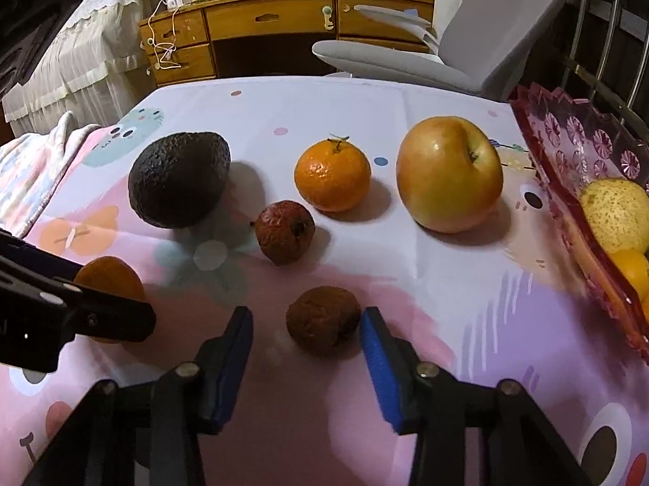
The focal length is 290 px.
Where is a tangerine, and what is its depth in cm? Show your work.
Pixel: (333, 172)
Edge pixels: (307, 149), (359, 202)
Apparent span = sqrt((359 - 307)^2 + (202 - 149)^2) = 74 px
Actual span: about 4.3 cm
Depth = focal length * actual span / apparent span = 290 * 4.3 / 74 = 16.9 cm
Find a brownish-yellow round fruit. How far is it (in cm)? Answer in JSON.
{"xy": [449, 179], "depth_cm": 12.9}
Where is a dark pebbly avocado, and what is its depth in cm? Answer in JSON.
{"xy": [176, 181], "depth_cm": 14.2}
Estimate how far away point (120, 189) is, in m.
0.216
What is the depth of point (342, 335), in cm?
11.8
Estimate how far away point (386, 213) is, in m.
0.178
